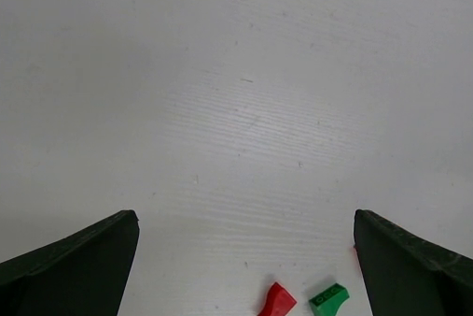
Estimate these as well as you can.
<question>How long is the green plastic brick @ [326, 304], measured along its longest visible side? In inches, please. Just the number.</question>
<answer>1.4</answer>
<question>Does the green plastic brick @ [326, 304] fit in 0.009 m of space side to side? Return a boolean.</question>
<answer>false</answer>
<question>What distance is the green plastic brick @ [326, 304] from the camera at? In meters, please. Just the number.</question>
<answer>0.309</answer>
